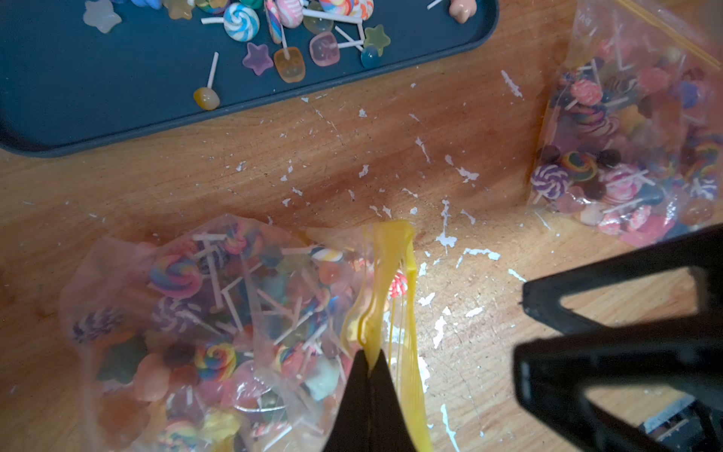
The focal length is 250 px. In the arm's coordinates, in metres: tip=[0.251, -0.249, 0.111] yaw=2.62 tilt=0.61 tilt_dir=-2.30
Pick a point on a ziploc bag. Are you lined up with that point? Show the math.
Ziploc bag: at (217, 328)
Spot straight below the gripper: (347, 307)
Gap right in the image ~ -0.082 m
Gap up in the image ~ -0.006 m
Image right, in the arm's axes = (cos(yaw), sin(yaw)) = (cos(2.62), sin(2.62)) = (-0.867, 0.498)
Image up, in the arm's axes = (-sin(yaw), cos(yaw)) = (-0.498, -0.867)
Move = gap right * image right + gap up * image up = -0.082 * (-0.867, 0.498) + (-0.006) * (-0.498, -0.867) = (0.074, -0.036) m
New position = tip + move = (0.251, -0.249) + (0.074, -0.036) = (0.325, -0.285) m
Length of the move = sqrt(0.074**2 + (-0.036)**2) = 0.082 m
Lined up (within 0.02 m)? 0.082 >= 0.02, so no
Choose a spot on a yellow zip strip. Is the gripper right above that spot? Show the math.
Yellow zip strip: at (664, 25)
Spot straight below the gripper: (347, 307)
Gap right in the image ~ 0.280 m
Gap up in the image ~ 0.227 m
Image right, in the arm's axes = (cos(yaw), sin(yaw)) = (cos(2.62), sin(2.62)) = (-0.867, 0.498)
Image up, in the arm's axes = (-sin(yaw), cos(yaw)) = (-0.498, -0.867)
Move = gap right * image right + gap up * image up = 0.280 * (-0.867, 0.498) + 0.227 * (-0.498, -0.867) = (-0.356, -0.057) m
New position = tip + move = (0.251, -0.249) + (-0.356, -0.057) = (-0.105, -0.306) m
Length of the move = sqrt((-0.356)**2 + (-0.057)**2) = 0.361 m
Lined up (within 0.02 m)? 0.361 >= 0.02, so no
